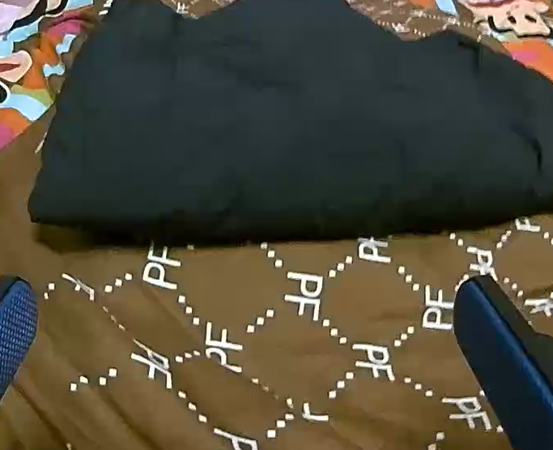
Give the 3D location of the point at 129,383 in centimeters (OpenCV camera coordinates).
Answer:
(-8.5, 9.7, 27.4)

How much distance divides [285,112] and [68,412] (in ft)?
0.839

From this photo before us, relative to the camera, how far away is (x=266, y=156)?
344mm

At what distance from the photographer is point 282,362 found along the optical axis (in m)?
0.331

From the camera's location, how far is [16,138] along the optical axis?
0.532 meters

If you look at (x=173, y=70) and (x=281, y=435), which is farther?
(x=173, y=70)

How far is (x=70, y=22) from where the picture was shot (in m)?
0.891

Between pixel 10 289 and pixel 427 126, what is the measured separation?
1.146 ft

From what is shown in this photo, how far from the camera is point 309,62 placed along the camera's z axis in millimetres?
394

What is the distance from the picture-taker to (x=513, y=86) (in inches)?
18.57

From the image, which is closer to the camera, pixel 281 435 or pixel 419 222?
pixel 281 435

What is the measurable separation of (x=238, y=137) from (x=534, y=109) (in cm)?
31.2

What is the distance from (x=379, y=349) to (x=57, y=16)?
97.0 centimetres

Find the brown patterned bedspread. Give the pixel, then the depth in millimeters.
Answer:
(287, 370), 327 millimeters

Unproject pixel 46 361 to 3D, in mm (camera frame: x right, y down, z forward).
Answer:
(-139, 90, 276)

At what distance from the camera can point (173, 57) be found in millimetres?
381

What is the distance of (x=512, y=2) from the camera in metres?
1.151

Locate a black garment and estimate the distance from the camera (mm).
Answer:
(303, 127), 357 mm

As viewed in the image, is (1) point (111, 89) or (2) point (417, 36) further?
(2) point (417, 36)
